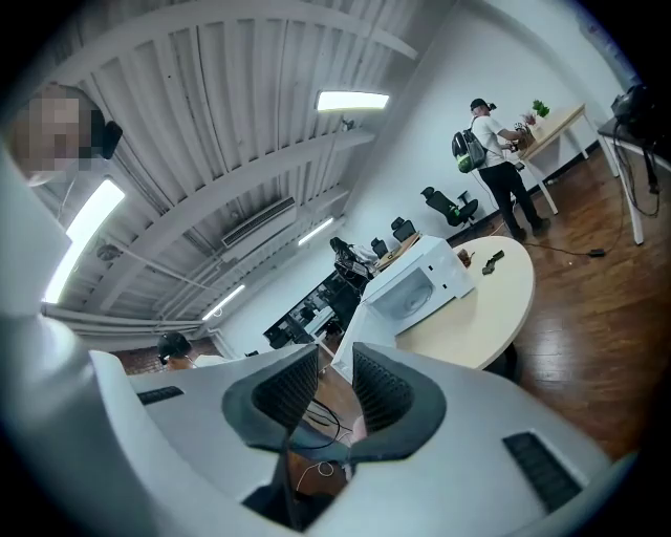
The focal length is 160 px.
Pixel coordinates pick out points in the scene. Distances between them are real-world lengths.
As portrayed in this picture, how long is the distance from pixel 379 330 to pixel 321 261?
3.86 m

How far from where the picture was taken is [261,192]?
7.737ft

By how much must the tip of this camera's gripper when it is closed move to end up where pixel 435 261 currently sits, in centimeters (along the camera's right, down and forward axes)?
(39.9, -7.4, 44.2)

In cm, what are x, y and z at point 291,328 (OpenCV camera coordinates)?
(-109.2, 161.2, 391.6)

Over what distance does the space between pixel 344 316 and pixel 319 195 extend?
3.01 meters

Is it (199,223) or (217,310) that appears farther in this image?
(217,310)

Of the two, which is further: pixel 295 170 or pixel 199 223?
pixel 295 170

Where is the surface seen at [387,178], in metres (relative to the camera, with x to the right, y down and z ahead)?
(1.161, -1.915, 3.070)

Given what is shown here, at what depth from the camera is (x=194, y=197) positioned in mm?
1410

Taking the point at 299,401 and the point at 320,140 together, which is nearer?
the point at 299,401

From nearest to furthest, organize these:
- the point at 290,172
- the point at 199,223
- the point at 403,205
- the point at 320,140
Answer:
the point at 199,223
the point at 320,140
the point at 290,172
the point at 403,205

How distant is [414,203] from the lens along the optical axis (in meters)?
3.00

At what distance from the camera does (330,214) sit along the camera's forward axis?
14.995 ft

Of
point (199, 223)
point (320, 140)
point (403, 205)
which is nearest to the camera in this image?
point (199, 223)

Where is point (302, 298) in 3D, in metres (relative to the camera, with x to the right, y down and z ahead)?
(-0.825, 0.823, 4.085)

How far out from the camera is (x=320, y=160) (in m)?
2.72

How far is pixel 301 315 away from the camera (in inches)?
158.51

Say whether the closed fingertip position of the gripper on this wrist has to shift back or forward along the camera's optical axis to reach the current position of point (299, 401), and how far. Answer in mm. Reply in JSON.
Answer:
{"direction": "back", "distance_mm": 26}

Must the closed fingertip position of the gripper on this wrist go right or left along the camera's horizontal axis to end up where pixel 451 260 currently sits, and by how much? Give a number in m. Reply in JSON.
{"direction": "right", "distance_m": 0.457}

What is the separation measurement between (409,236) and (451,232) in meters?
0.89

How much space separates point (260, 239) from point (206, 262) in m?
1.09

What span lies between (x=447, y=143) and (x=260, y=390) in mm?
3271

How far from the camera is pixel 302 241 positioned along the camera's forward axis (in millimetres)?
4103

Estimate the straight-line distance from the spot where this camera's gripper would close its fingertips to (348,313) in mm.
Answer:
2486

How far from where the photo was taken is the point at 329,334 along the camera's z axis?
323.4 centimetres

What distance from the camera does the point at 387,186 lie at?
3189mm

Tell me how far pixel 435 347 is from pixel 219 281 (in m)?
3.79
